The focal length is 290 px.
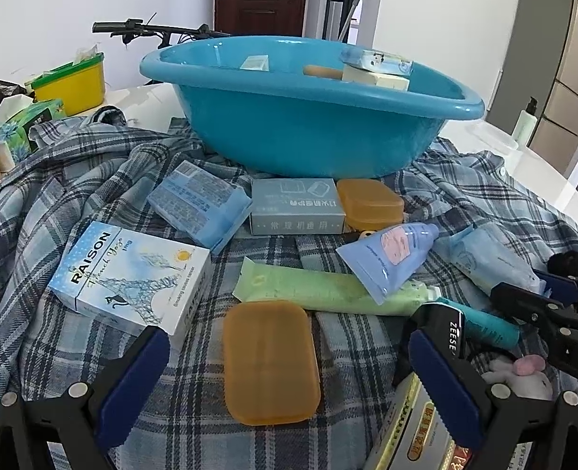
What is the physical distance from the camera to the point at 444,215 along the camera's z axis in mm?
225

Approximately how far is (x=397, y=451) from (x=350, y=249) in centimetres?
9.8

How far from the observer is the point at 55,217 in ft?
0.49

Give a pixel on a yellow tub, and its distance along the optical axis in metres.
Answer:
[73,83], 0.332 metres

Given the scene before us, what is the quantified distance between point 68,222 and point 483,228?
1.074ft

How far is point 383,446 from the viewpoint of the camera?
9.0 centimetres

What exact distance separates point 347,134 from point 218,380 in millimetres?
167

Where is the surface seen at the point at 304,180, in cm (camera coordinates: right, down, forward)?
(1.1, -4.1, 21.7)

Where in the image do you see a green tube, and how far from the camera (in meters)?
[328, 289], 0.155 meters

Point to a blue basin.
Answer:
(314, 133)

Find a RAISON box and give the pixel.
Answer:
[134, 284]

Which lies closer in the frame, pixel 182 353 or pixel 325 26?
pixel 182 353

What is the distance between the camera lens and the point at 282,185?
0.21 meters

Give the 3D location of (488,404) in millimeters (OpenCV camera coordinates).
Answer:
(55, 46, 55)

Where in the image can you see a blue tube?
[384, 256]

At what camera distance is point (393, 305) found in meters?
0.15

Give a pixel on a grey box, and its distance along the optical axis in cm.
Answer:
(297, 206), 19.3 cm

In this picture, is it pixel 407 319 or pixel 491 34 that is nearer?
pixel 407 319

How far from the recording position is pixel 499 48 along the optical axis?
3.927ft

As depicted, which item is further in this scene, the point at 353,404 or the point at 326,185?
the point at 326,185

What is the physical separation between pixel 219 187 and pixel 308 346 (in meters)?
0.11

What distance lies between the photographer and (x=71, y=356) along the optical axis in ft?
0.39

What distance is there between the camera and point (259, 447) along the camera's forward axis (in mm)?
105
